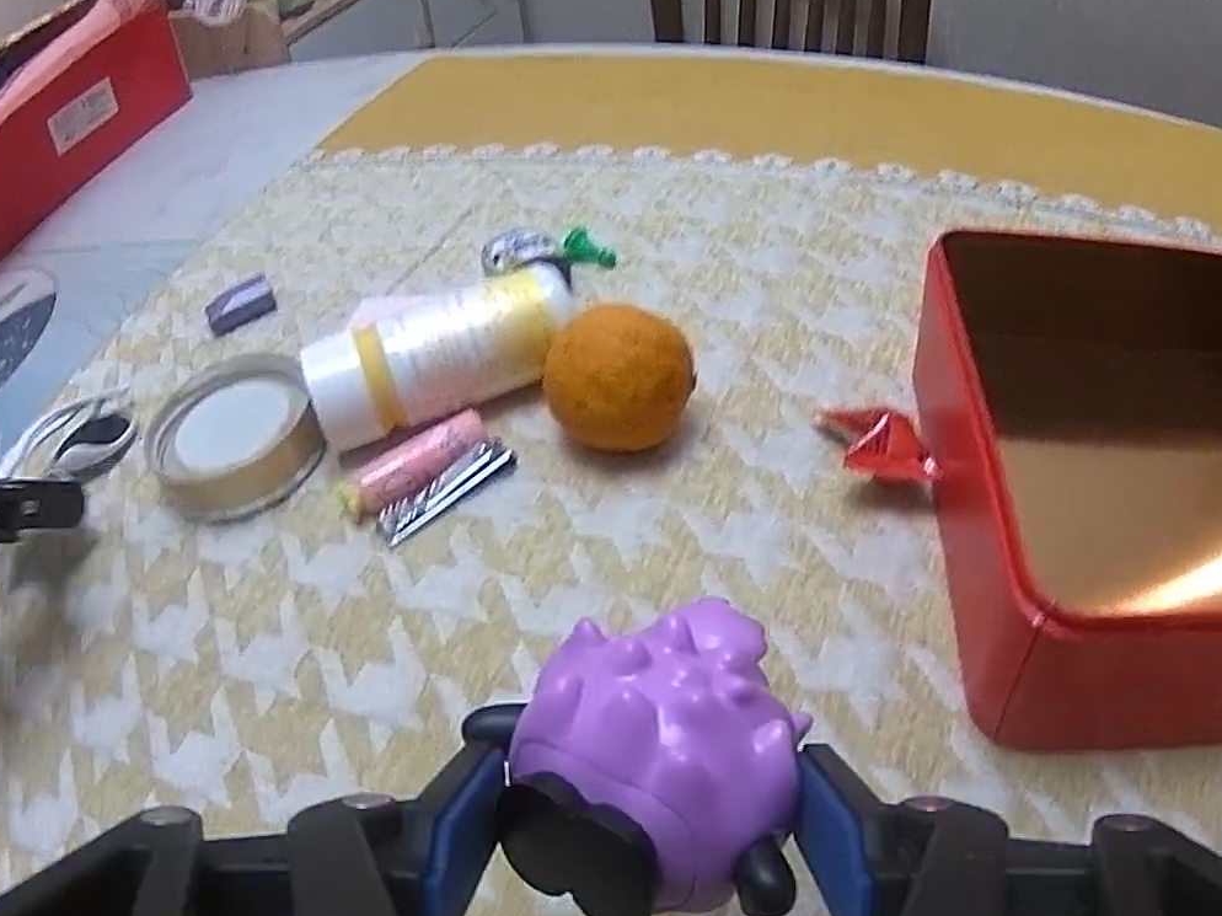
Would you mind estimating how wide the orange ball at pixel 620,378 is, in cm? Somewhere near 5.2cm.
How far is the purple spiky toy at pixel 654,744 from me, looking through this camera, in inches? Somewhere near 5.0in.
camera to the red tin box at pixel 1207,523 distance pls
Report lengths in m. It's 0.290m away.
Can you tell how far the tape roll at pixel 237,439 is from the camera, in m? Estimated at 0.337m.
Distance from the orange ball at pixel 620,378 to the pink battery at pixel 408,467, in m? Looks like 0.086m.
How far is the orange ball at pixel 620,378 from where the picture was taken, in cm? Looks like 30.5cm.
